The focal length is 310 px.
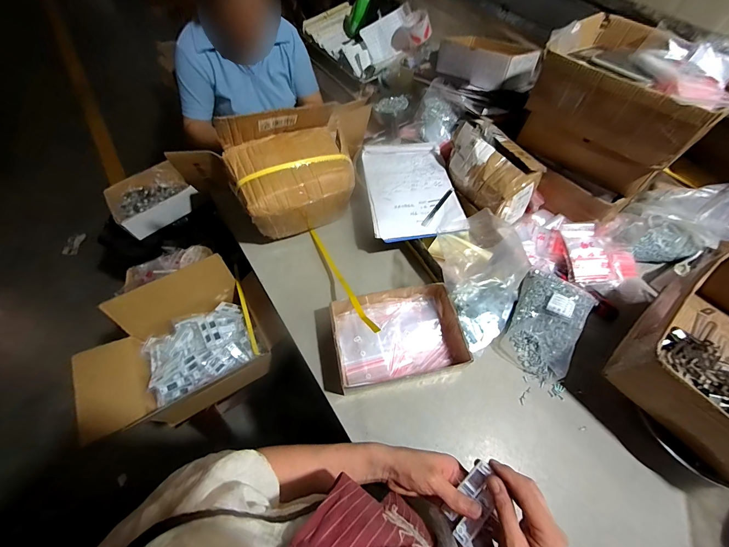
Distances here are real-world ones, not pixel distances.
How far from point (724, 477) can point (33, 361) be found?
7.293 ft

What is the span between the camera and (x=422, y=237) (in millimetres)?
695

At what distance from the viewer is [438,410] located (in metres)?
0.591

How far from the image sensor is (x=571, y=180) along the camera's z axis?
0.749m

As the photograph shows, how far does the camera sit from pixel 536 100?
2.207ft

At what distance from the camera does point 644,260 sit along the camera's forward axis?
2.440 feet

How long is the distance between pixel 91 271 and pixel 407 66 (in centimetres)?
179.8

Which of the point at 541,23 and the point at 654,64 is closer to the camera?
the point at 654,64

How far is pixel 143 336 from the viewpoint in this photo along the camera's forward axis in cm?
82.9

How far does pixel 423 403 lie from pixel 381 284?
11.23 inches

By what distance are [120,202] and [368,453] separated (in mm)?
1179

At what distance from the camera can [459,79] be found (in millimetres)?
942

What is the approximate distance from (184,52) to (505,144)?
0.934m

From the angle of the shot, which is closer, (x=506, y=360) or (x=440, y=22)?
(x=506, y=360)

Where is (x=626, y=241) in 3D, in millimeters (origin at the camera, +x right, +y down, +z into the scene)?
(637, -77, 748)

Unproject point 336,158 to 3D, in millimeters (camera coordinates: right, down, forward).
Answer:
(-60, -250, 669)

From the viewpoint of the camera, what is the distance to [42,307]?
57.01 inches

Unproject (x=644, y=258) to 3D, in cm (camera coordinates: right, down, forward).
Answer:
(67.6, -3.6, 74.2)

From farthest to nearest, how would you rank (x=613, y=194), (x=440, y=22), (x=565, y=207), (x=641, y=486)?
(x=440, y=22), (x=565, y=207), (x=613, y=194), (x=641, y=486)

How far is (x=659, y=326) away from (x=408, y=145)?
0.666 metres

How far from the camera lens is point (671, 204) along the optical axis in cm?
71.8

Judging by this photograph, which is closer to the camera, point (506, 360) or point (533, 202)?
point (506, 360)

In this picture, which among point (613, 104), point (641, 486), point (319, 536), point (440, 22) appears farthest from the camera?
point (440, 22)
